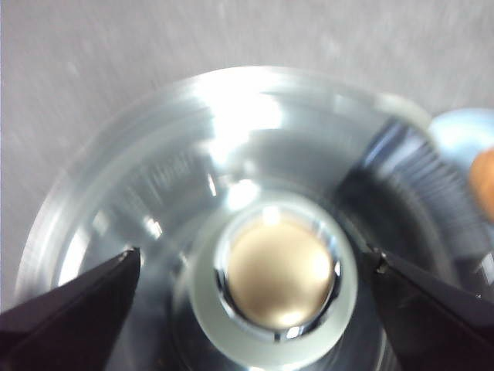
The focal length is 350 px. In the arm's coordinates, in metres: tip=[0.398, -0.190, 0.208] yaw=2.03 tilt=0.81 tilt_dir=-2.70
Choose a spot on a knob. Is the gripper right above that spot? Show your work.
Knob: pixel (279, 272)
Spot straight below the gripper: (252, 256)
Error right in the picture ≈ 0.011 m
Error up in the picture ≈ -0.005 m
Picture right, in the arm's axes = (cos(yaw), sin(yaw)) = (cos(2.03), sin(2.03)) = (-0.443, 0.896)
Picture up, in the arm's axes = (-sin(yaw), cos(yaw)) = (-0.896, -0.443)
Move = error right · picture right + error up · picture up = 0.011 · (-0.443, 0.896) + (-0.005) · (-0.896, -0.443) = (0.000, 0.012) m
New position = tip + move = (0.398, -0.190) + (0.000, 0.012) = (0.398, -0.178) m
Distance to move = √(0.000² + 0.012²) = 0.012 m
Lined up (within 0.02 m)? 0.012 < 0.02, so yes
